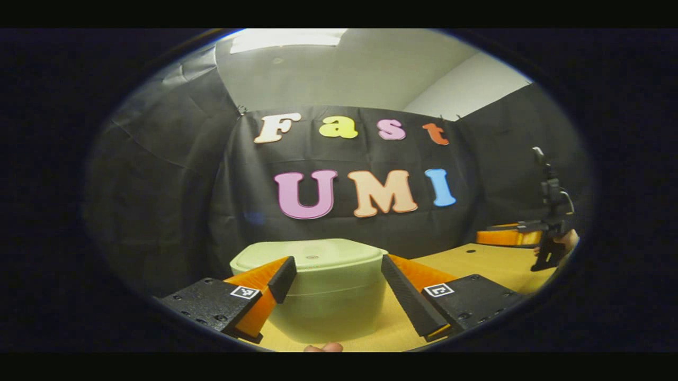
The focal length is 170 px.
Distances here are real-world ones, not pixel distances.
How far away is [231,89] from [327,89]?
115.9cm

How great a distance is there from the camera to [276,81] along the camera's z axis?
1331mm

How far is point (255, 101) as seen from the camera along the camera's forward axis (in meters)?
1.601

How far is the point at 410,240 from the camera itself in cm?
77.9

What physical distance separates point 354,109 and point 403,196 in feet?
2.308

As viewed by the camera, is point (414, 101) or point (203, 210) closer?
point (203, 210)

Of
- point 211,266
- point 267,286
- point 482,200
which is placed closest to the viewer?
point 267,286

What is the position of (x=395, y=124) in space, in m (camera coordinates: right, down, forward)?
(0.365, -0.496, 0.940)

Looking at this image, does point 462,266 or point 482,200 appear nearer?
point 462,266

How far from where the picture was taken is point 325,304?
0.169 m

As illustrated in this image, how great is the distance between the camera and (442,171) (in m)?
0.862

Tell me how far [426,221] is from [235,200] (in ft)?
3.422

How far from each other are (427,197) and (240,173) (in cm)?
105.8

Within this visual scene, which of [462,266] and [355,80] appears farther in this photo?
[355,80]

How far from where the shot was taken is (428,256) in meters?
0.756

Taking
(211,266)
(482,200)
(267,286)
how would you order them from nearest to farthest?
(267,286), (211,266), (482,200)

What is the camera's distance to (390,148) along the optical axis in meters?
0.894

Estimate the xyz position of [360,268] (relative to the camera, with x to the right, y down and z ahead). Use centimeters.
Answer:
(2.6, 10.4, 18.0)

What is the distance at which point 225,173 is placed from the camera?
78.6 centimetres

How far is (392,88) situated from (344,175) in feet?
5.300

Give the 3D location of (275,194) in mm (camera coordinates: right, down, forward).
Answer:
(-326, 10, 804)

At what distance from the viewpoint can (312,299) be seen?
0.541 feet

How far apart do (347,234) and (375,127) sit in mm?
721
